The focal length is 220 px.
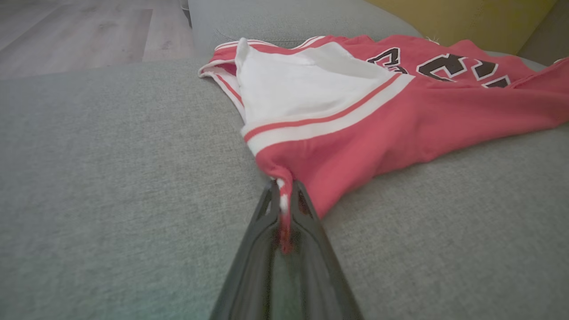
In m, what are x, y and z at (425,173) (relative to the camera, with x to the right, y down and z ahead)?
(0.083, 0.002, 0.126)

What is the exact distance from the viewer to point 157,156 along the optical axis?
0.386ft

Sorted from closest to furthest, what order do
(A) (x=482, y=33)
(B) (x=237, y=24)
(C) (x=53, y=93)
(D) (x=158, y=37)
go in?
(C) (x=53, y=93)
(B) (x=237, y=24)
(A) (x=482, y=33)
(D) (x=158, y=37)

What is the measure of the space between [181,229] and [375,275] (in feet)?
0.27

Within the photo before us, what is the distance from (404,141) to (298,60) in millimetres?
113

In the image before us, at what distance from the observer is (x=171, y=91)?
0.17 meters

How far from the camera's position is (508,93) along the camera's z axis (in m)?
0.16

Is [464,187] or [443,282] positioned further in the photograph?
[464,187]

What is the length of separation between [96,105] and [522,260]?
0.870 feet

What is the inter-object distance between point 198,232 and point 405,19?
814 mm

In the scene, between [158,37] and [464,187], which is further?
[158,37]

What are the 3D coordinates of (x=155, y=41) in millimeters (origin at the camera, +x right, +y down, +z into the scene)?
(-720, -716, 1185)

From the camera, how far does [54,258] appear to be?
7.9 centimetres

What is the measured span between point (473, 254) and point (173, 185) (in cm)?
14.5

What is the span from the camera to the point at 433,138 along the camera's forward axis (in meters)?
0.14

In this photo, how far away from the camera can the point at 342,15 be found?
19.31 inches

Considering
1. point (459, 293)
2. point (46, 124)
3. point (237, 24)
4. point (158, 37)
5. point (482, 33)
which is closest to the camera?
point (459, 293)

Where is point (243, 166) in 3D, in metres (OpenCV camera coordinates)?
(-0.022, -0.002, 0.118)

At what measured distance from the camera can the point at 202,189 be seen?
0.347 feet

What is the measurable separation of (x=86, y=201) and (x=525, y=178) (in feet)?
0.81

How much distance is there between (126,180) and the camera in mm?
106

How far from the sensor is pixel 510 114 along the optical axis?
15.9 cm

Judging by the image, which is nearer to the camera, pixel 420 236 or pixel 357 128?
pixel 420 236
